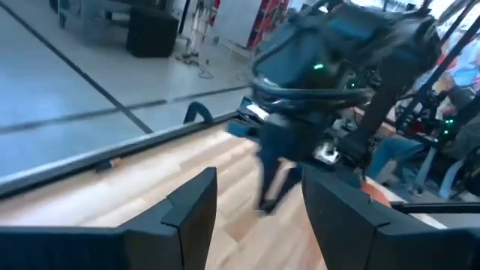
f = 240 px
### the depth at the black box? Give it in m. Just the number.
3.371

